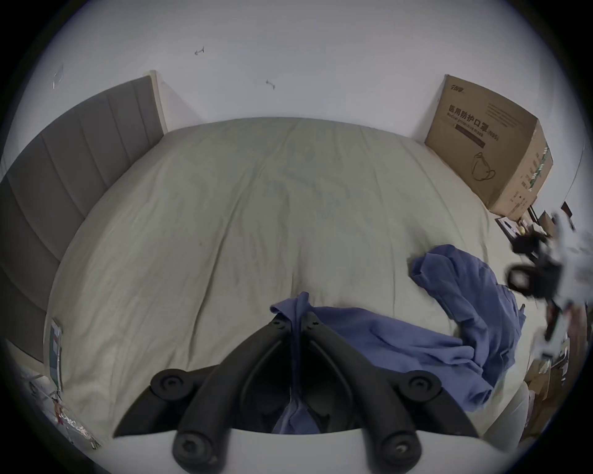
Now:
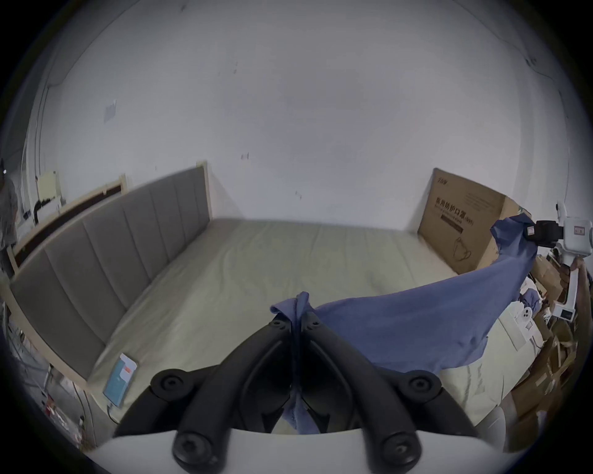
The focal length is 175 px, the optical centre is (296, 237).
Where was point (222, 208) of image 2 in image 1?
[177, 116]
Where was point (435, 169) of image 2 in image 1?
[447, 76]
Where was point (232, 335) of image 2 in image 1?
[144, 268]
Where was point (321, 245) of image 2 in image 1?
[299, 135]
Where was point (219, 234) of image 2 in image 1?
[169, 144]
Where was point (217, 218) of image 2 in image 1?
[173, 129]
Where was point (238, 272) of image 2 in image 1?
[176, 177]
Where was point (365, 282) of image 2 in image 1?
[365, 177]
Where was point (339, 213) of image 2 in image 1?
[326, 106]
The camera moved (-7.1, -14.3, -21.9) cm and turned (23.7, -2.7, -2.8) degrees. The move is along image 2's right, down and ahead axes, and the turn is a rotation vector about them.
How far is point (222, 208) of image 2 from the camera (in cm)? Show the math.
In image 1: (177, 116)
Lens distortion: too large to triangulate
Depth ~ 108.8 cm
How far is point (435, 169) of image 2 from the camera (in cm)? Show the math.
In image 1: (447, 76)
Lens distortion: too large to triangulate
Depth ~ 90.4 cm
